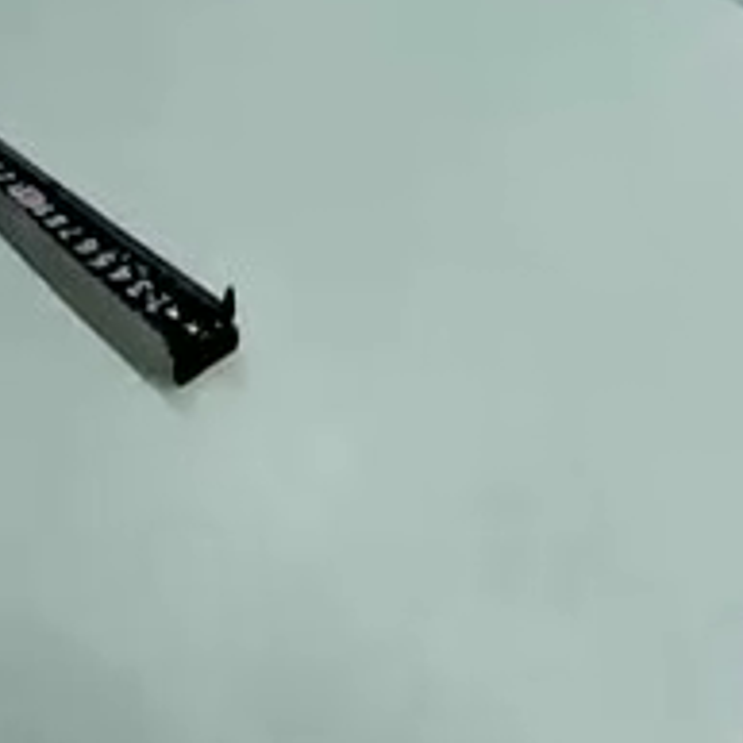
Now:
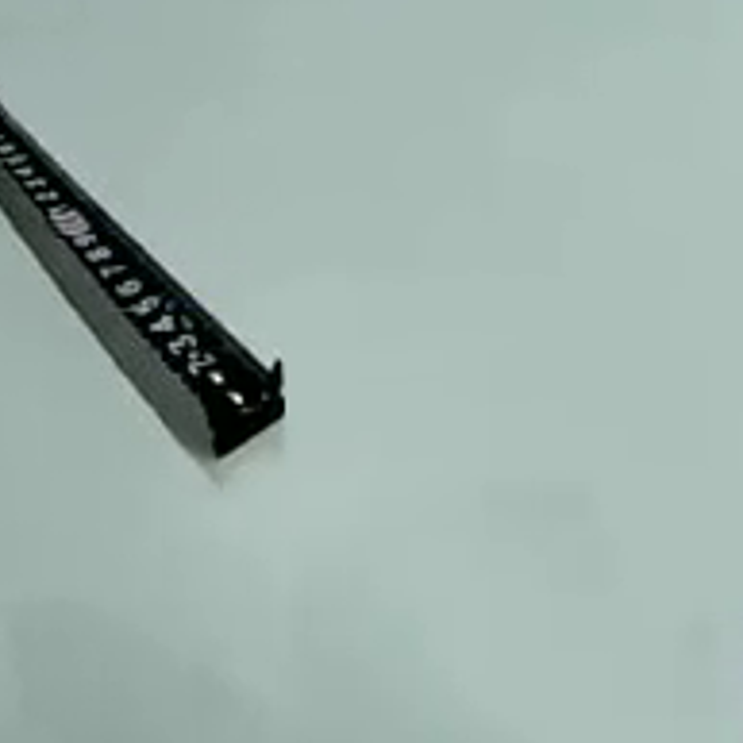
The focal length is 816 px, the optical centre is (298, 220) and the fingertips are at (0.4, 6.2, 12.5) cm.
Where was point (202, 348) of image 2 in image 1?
[158, 289]
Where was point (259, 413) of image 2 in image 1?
[215, 341]
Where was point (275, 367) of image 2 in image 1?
[226, 297]
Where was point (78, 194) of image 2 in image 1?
[35, 173]
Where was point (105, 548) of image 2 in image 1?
[76, 476]
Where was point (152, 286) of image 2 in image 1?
[108, 243]
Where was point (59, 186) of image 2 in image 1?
[16, 168]
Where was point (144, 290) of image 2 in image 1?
[101, 247]
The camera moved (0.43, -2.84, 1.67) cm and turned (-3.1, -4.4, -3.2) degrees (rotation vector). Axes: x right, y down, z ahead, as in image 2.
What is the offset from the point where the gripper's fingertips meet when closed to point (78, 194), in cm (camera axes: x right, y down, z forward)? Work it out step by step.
Match in image 1: (35, 173)
Lens distortion: small
Without the rotation = (35, 173) rotated by (3.1, 4.4, 3.2) degrees = (106, 117)
Disparity in y = 117 - 194 = -77 px
Pixels from centre = 117 - 220 = -103 px
Depth = (focal length * move down - pixels from centre * move ahead) / disparity = (816 * (-2.84) - (-103) * 1.67) / (-77) = (-2317.44 - (-172.01)) / (-77) = -2145.43 / (-77) = 27.9 cm
Right of the camera: about -7.7 cm
Down from the camera: about -0.9 cm
Offset = (right, down, depth) - fingertips = (-7.7, -0.9, 27.9) - (0.4, 6.2, 12.5) = (-8.1, -7.1, 15.4) cm
Is that point where the fingertips would close? no
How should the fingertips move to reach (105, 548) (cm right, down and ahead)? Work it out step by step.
Match in image 1: (76, 476)
Lens distortion: too large to triangulate
Depth by eye: about 19.7 cm
Right of the camera: about -5.0 cm
Down from the camera: about 8.6 cm
Offset = (right, down, depth) - fingertips = (-5.0, 8.6, 19.7) - (0.4, 6.2, 12.5) = (-5.4, 2.4, 7.2) cm
Is that point where the fingertips would close? no
